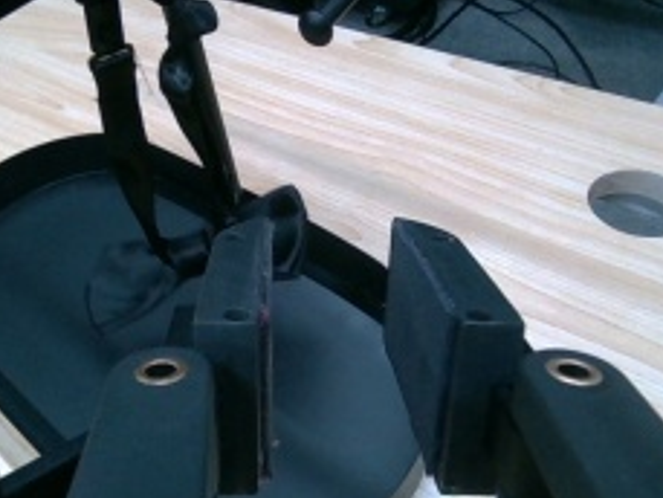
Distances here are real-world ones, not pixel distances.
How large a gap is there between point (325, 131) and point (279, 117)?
3.6 centimetres

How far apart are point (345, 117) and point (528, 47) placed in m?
1.321

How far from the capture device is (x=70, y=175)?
0.387m

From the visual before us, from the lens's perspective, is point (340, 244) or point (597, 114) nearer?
point (340, 244)

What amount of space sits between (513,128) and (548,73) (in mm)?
1214

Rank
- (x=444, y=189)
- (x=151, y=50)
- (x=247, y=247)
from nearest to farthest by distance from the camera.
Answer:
1. (x=247, y=247)
2. (x=444, y=189)
3. (x=151, y=50)

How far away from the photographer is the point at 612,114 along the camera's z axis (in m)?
0.386

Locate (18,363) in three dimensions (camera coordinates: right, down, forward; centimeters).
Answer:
(-15.5, 5.7, 29.9)

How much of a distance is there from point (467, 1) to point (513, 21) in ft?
0.458

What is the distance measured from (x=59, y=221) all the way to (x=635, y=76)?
1.423 m

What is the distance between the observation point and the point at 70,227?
1.175 ft

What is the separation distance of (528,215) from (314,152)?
13.1cm

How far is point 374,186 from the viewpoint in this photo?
0.363 metres

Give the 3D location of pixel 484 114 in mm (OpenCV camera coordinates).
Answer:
(93, -83, 397)

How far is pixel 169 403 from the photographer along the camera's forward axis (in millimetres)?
64

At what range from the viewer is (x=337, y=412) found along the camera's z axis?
0.881 feet

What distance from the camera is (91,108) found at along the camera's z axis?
17.50 inches

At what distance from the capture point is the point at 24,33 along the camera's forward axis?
535 millimetres

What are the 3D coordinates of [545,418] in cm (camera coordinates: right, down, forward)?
(2.2, 1.7, 6.6)

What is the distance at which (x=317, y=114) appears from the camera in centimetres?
41.4

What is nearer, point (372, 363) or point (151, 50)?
point (372, 363)

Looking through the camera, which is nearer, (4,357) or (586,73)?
(4,357)

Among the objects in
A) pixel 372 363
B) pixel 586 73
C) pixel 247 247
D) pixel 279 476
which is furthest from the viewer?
pixel 586 73
